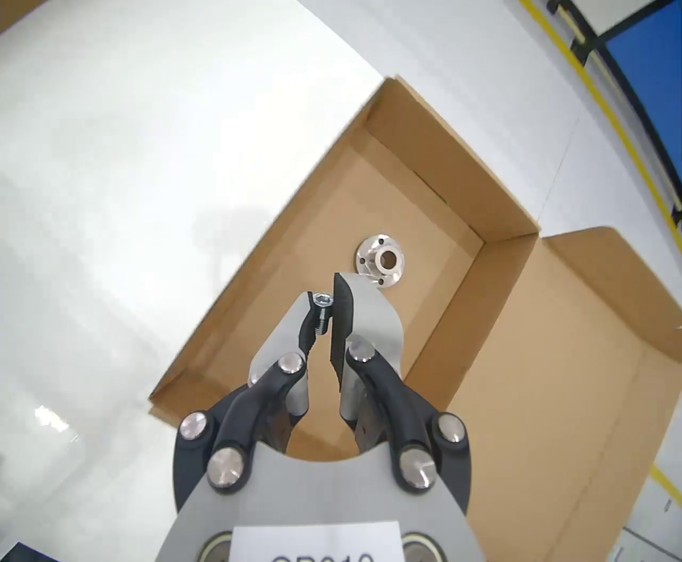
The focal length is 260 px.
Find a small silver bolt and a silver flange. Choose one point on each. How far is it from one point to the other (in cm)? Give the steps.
Small silver bolt: pixel (322, 314), depth ≈ 11.4 cm
Silver flange: pixel (380, 258), depth ≈ 25.5 cm
Gap across the image ≈ 6.1 cm
Depth gap = 25.5 - 11.4 = 14.1 cm
Straight-line distance = √(gap across the image² + depth gap²) = √(6.1² + 14.1²) = 15.4 cm
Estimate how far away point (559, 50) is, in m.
1.08
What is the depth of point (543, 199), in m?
1.02
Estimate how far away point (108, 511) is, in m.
0.20
